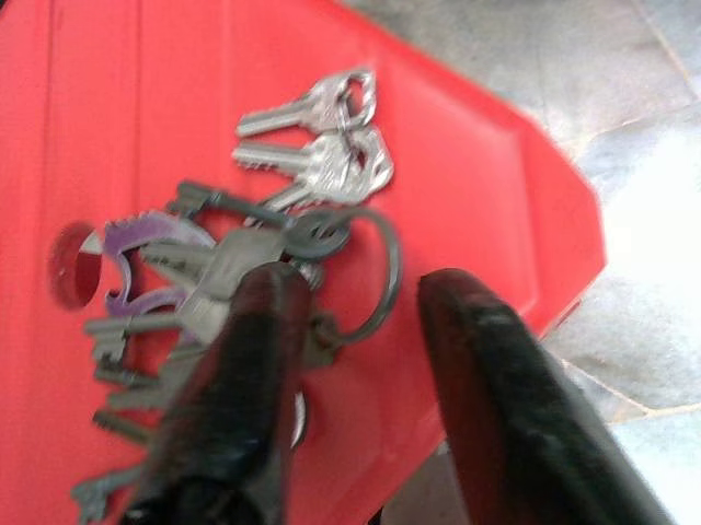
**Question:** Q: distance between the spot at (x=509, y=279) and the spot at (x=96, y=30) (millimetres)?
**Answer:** A string stretched from the spot at (x=509, y=279) to the spot at (x=96, y=30) would measure 179 mm.

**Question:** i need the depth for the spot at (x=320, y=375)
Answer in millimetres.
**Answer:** Along the camera's viewing axis, the spot at (x=320, y=375) is 114 mm out.

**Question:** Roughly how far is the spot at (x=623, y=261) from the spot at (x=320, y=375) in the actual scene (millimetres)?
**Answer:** Measured in 3D, the distance from the spot at (x=623, y=261) to the spot at (x=320, y=375) is 469 mm.

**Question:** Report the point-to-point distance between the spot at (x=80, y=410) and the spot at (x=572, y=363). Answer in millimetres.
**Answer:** From the spot at (x=80, y=410) to the spot at (x=572, y=363) it is 471 mm.

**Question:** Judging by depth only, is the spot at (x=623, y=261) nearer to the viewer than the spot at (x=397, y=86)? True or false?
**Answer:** false

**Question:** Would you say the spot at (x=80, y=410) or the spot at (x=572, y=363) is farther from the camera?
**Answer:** For the spot at (x=80, y=410) versus the spot at (x=572, y=363), the deeper object is the spot at (x=572, y=363).

